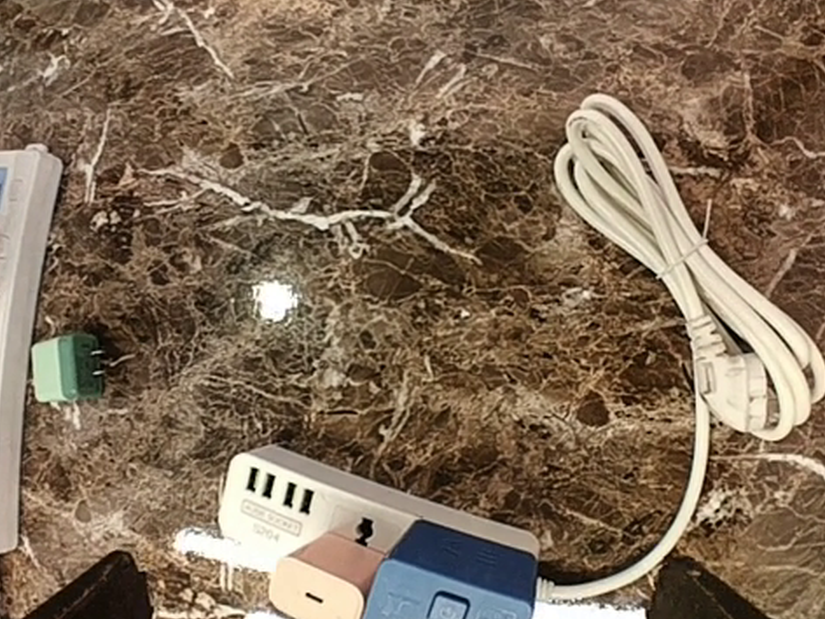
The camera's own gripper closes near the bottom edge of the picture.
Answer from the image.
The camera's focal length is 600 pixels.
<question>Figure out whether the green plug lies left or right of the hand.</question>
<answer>left</answer>
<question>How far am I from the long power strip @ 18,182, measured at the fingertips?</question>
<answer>407 mm</answer>
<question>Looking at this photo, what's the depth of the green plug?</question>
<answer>335 mm</answer>
